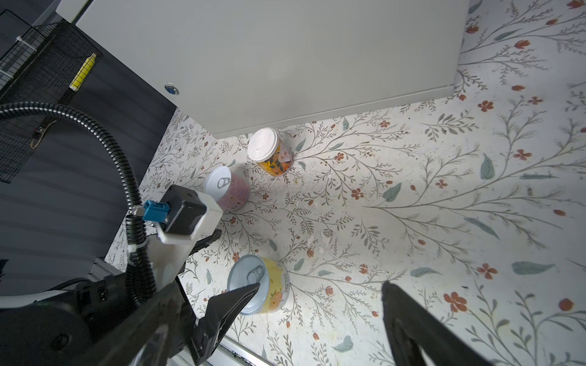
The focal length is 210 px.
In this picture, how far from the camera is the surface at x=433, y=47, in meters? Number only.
0.262
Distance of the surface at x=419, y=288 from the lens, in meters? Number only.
0.247
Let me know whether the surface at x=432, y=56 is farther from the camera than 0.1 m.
yes
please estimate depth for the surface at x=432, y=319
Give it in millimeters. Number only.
69
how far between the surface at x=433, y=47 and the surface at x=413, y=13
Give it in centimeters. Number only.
5.5
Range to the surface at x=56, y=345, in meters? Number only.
0.108
